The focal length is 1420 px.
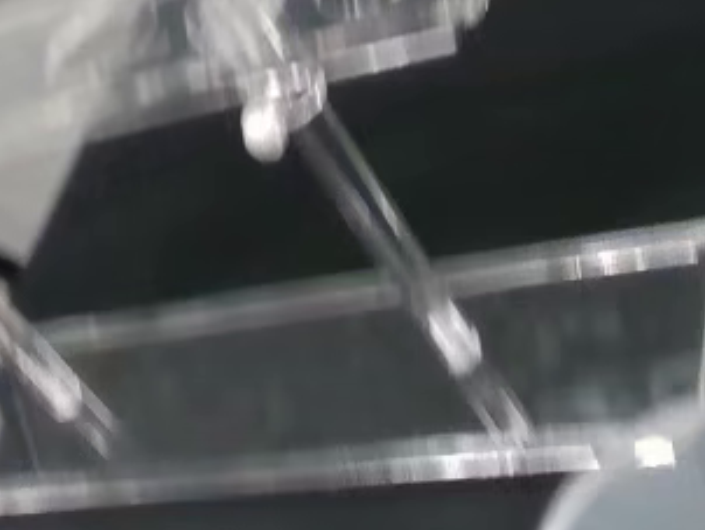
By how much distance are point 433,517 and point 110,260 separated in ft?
0.979

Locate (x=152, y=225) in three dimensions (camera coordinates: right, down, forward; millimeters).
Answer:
(-108, -21, 769)

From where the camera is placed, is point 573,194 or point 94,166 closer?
point 573,194

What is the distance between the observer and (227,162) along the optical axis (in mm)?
774

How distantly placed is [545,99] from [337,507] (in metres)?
0.226

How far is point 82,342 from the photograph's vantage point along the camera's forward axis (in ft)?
2.378

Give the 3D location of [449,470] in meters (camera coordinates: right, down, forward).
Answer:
(0.036, 0.077, 0.543)

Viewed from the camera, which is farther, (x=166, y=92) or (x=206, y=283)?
(x=206, y=283)

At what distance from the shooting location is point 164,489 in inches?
24.35

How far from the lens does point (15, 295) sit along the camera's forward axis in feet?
2.597

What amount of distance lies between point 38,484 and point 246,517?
0.428 ft

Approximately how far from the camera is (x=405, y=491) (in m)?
0.549

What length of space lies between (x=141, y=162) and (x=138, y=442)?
8.80 inches

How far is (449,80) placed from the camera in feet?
2.364

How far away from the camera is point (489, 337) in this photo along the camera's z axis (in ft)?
1.904

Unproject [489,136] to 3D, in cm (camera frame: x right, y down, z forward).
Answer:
(6.5, -6.1, 67.4)

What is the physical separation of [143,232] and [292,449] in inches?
8.44

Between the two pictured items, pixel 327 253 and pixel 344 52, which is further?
pixel 327 253

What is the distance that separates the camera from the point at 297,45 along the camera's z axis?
1.450ft

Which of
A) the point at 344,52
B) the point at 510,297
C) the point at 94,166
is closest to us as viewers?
the point at 344,52

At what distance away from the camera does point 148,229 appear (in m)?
0.768

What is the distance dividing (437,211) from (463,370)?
10.5cm

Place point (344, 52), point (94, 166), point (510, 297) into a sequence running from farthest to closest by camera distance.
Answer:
point (94, 166) > point (510, 297) > point (344, 52)
